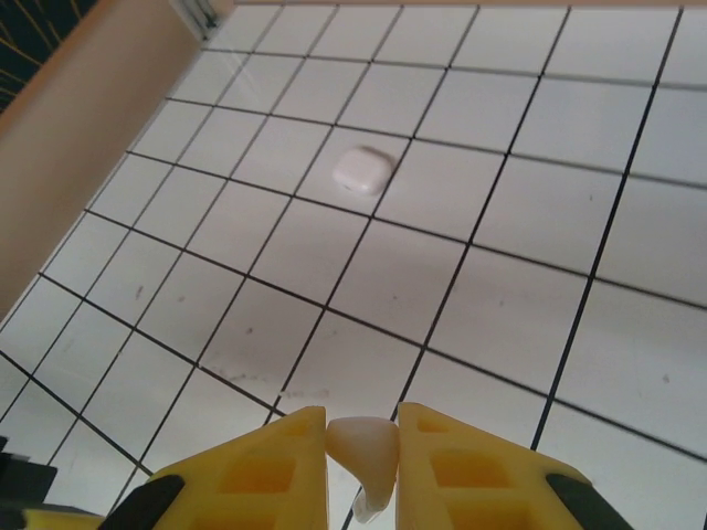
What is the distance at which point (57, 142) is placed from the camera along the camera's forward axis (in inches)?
23.88

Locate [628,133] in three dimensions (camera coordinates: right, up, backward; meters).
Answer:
(0.241, 0.120, -0.379)

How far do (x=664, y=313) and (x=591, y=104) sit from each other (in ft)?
0.679

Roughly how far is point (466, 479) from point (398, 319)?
0.305 meters

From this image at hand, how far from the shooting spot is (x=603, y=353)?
31.2cm

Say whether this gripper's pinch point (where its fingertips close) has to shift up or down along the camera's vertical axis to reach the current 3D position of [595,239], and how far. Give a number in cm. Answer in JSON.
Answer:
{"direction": "up", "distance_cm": 5.9}

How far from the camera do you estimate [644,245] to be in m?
0.335

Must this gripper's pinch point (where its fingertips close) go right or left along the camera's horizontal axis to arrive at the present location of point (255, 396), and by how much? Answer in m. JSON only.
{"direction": "left", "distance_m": 0.089}

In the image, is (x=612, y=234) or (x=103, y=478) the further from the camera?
(x=103, y=478)

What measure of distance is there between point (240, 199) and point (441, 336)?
28.2 centimetres

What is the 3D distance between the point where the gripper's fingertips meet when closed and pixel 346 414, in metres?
0.275

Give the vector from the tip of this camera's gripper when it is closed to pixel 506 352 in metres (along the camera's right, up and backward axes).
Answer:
(0.116, -0.030, -0.242)

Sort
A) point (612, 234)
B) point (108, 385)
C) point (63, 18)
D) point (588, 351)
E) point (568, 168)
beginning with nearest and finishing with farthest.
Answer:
1. point (588, 351)
2. point (612, 234)
3. point (568, 168)
4. point (108, 385)
5. point (63, 18)

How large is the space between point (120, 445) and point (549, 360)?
39.1 centimetres

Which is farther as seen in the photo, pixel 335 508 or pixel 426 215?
pixel 426 215

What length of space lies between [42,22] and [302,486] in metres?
0.728

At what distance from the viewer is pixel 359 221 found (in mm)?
432

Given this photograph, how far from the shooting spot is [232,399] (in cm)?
39.5

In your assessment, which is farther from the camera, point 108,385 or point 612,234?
point 108,385

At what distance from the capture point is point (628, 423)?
0.290 m

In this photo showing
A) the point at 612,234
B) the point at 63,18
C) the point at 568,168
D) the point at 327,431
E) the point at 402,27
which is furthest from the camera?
the point at 63,18

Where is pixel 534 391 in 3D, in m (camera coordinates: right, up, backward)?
(0.132, -0.089, -0.317)

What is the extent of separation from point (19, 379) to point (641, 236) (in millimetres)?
644

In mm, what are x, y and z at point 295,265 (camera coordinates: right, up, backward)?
(-57, 4, -436)

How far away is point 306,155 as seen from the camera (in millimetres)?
496

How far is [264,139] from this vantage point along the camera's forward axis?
0.531 m

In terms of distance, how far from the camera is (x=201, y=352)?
0.428 meters
